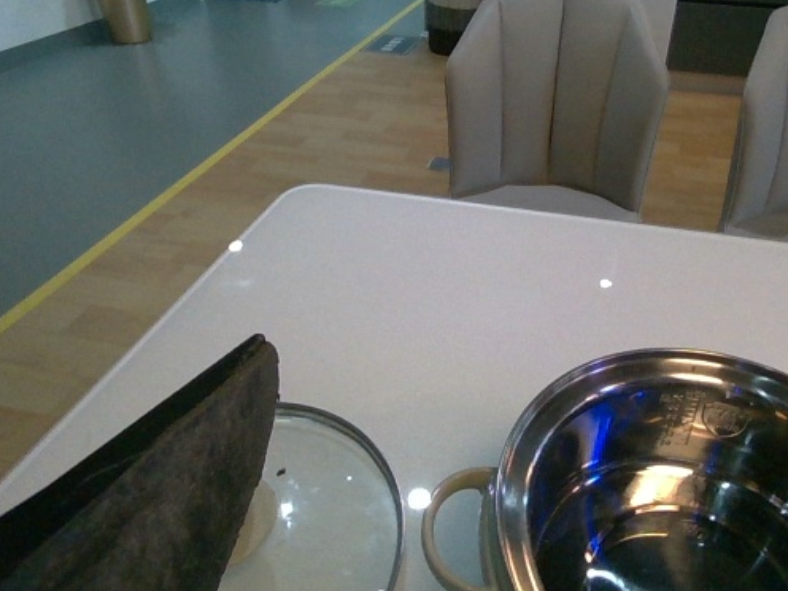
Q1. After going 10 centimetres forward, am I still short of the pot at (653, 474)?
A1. yes

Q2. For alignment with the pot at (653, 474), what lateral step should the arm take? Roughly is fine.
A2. right by 4 inches

